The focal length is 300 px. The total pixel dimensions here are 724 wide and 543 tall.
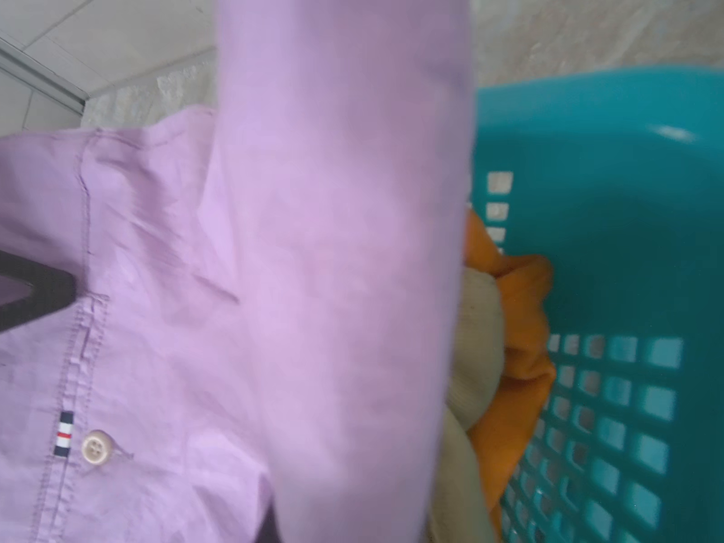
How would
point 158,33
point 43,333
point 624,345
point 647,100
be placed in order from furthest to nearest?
point 158,33, point 43,333, point 624,345, point 647,100

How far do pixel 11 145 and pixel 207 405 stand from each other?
0.16 meters

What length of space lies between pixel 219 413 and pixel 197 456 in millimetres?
23

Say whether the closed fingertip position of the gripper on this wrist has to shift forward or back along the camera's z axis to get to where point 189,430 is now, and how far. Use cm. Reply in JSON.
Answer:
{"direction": "forward", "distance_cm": 4.0}

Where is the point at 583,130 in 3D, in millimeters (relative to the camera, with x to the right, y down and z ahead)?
(57, -34, 89)

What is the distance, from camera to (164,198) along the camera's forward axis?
138 millimetres

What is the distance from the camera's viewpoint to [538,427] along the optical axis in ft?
0.47

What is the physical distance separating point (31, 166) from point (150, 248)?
7.4 centimetres

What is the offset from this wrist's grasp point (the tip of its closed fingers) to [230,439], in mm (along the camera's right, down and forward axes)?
(-48, 17, 35)

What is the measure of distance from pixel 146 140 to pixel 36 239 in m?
0.07

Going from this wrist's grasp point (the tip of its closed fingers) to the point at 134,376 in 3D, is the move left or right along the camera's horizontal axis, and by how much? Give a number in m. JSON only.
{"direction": "left", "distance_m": 0.102}

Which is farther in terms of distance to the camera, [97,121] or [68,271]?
[97,121]

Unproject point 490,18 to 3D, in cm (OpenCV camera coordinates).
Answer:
(8.0, -15.0, 20.9)

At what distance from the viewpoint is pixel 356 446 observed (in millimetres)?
71

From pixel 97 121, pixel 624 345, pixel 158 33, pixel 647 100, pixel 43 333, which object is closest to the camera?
pixel 647 100

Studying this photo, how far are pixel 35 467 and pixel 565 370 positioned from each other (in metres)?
0.24

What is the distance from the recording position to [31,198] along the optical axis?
13.3cm

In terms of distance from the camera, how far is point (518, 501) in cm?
14.7

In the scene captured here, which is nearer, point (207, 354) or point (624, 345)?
point (624, 345)

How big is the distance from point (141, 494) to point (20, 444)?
0.208 ft

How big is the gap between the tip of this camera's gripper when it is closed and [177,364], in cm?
8.9

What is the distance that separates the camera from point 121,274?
0.14m

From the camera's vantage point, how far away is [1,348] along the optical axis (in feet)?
0.41

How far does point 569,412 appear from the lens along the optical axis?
0.433 feet

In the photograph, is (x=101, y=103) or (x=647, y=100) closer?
(x=647, y=100)

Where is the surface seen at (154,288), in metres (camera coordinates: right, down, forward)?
(-0.100, 0.007, 0.135)

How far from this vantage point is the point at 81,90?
1.454ft
